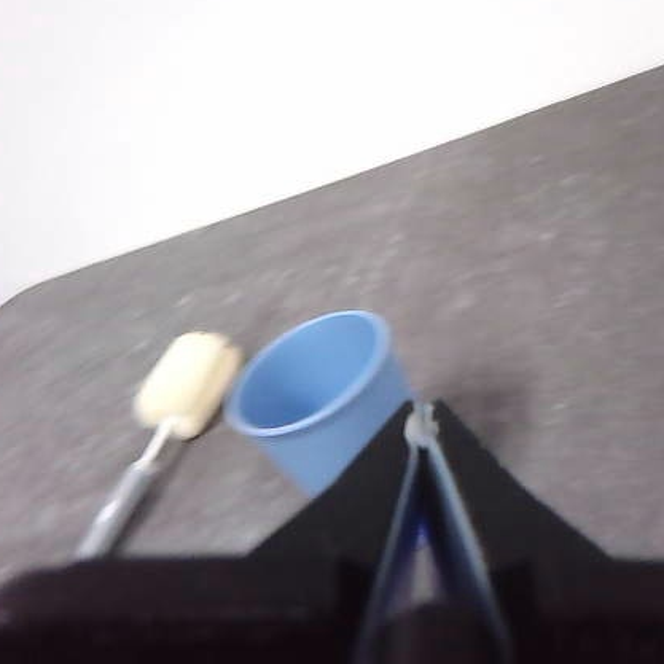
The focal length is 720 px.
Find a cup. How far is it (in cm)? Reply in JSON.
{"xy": [324, 386], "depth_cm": 37.9}
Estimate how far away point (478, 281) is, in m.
0.543
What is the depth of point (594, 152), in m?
0.632
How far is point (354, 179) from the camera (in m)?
0.840
